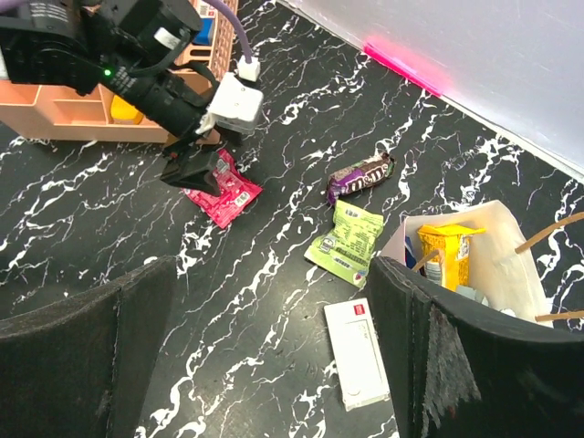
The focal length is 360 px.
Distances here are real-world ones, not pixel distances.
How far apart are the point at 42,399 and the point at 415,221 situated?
0.295 meters

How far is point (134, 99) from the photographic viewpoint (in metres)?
0.372

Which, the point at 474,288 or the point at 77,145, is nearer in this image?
the point at 474,288

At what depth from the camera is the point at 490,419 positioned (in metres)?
0.069

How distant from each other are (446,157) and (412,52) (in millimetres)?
185

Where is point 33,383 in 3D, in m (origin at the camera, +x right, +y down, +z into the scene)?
(-0.046, 0.029, 0.063)

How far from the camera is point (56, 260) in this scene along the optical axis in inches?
20.11

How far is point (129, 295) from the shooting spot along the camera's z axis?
10.2 centimetres

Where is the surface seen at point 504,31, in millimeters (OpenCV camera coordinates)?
(281, -254, 472)

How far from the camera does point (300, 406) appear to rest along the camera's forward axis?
0.441 meters

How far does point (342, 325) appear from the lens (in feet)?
1.441

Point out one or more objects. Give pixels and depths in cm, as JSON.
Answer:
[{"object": "paper bag", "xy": [506, 228], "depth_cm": 31.1}]

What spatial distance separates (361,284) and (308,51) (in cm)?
41.4

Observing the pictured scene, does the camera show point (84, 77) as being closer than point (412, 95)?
Yes

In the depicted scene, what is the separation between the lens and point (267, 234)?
51.7 cm

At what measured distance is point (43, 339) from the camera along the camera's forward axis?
0.066 m

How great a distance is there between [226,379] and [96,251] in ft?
0.857

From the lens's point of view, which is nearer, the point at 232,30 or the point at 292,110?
the point at 292,110
